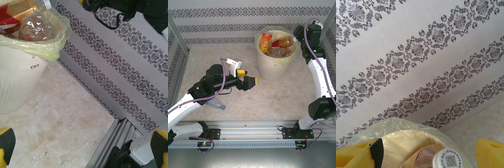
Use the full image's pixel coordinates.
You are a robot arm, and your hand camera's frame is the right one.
* **the white-capped bottle located at (447,162) L-R distance from jaws:** right by 0.021 metres
* **Fingers up or down in cam image for the white-capped bottle located at (447,162):** down
* **the white-capped bottle located at (447,162) approach-axis distance ahead of gripper:** 0.040 metres
